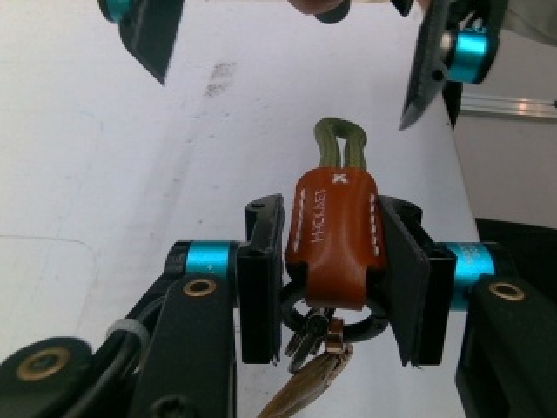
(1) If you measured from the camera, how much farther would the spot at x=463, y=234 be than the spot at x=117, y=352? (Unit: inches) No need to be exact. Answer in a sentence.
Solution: Relative to the spot at x=117, y=352, the spot at x=463, y=234 is further back by 8 in.
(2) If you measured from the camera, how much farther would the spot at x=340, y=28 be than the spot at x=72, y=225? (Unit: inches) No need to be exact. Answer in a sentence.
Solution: Relative to the spot at x=72, y=225, the spot at x=340, y=28 is further back by 5 in.
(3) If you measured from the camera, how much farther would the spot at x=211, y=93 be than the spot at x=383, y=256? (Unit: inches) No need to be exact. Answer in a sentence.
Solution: Relative to the spot at x=383, y=256, the spot at x=211, y=93 is further back by 10 in.
